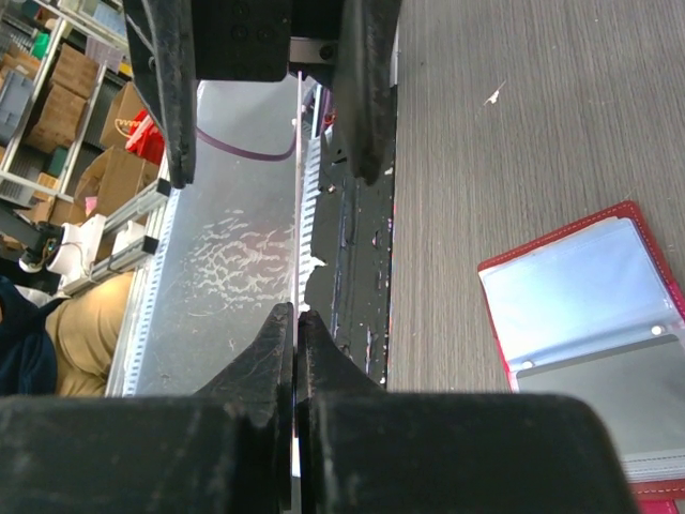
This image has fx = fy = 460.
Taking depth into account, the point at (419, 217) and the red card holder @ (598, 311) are 16.7 cm apart.
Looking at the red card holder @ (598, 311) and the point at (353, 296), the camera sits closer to the red card holder @ (598, 311).
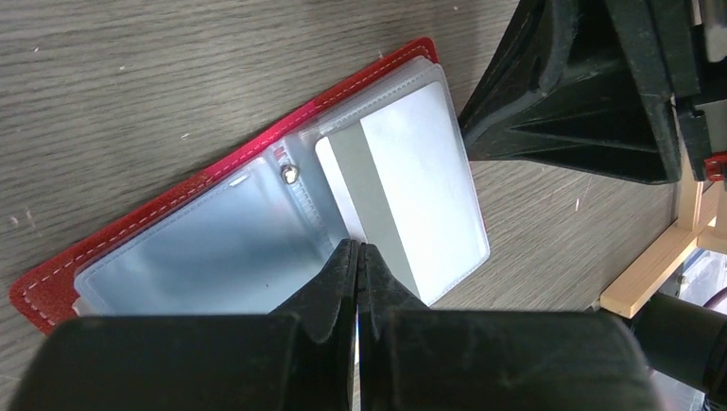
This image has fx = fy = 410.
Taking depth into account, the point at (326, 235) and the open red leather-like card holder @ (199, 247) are 4.4 cm apart.
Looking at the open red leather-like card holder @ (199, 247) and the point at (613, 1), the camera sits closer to the point at (613, 1).
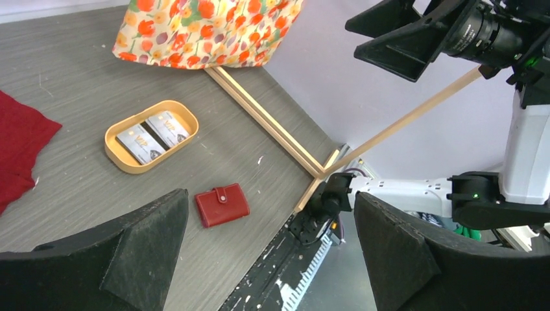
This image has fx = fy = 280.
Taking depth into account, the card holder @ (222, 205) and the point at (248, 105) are 30.4 cm apart.
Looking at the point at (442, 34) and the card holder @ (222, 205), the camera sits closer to the point at (442, 34).
